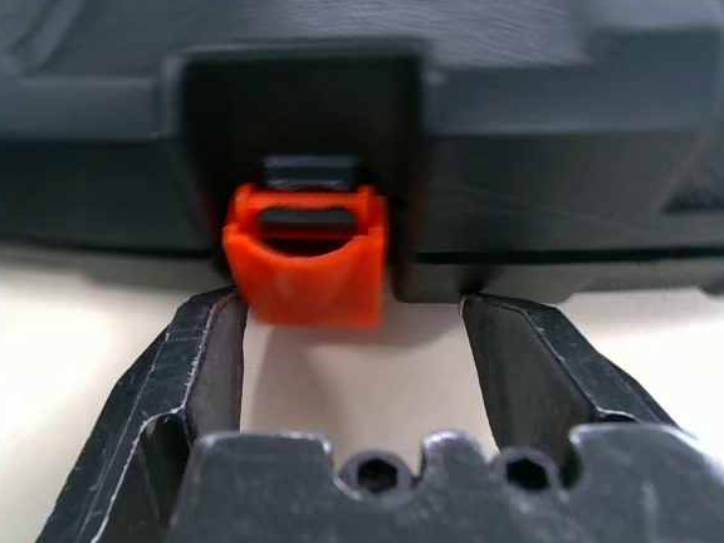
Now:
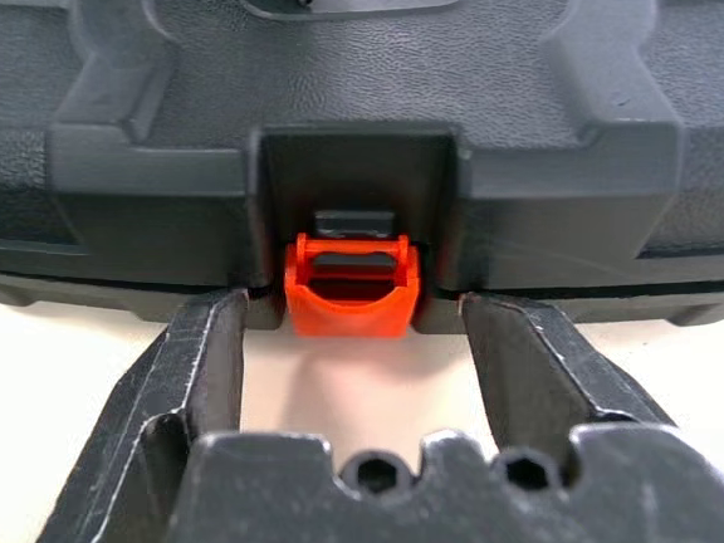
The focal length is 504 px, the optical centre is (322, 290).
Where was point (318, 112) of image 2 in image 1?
[252, 30]
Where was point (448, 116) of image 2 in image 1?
[412, 29]
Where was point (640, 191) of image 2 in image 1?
[664, 122]
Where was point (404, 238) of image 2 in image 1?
[366, 189]
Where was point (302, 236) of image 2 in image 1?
[244, 189]
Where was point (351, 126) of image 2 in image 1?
[290, 46]
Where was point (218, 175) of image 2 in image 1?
[127, 112]
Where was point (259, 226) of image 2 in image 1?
[186, 176]
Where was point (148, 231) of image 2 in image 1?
[61, 184]
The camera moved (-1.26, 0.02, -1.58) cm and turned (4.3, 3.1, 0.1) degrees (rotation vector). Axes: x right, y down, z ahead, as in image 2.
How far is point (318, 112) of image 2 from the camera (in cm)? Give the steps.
Same point in image 1: (252, 30)
Lens distortion: small
Corrected for the turn = (252, 30) rotated by (-4.3, -3.1, -0.1) degrees = (226, 74)
Parallax in x = 226 - 318 = -92 px
Pixels from centre = 226 - 322 = -96 px
Depth = (focal length × move right - pixels from centre × move ahead) / parallax = (504 × (-1.26) - (-96) × (-1.58)) / (-92) = (-635.04 - 151.68) / (-92) = -786.72 / (-92) = 8.6 cm
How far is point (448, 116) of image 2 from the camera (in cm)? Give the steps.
Same point in image 1: (412, 29)
Lens distortion: small
Corrected for the turn = (412, 29) rotated by (-4.3, -3.1, -0.1) degrees = (381, 77)
Parallax in x = 381 - 448 = -67 px
Pixels from centre = 381 - 322 = 59 px
Depth = (focal length × move right - pixels from centre × move ahead) / parallax = (504 × (-1.26) - 59 × (-1.58)) / (-67) = (-635.04 - (-93.22)) / (-67) = -541.82 / (-67) = 8.1 cm
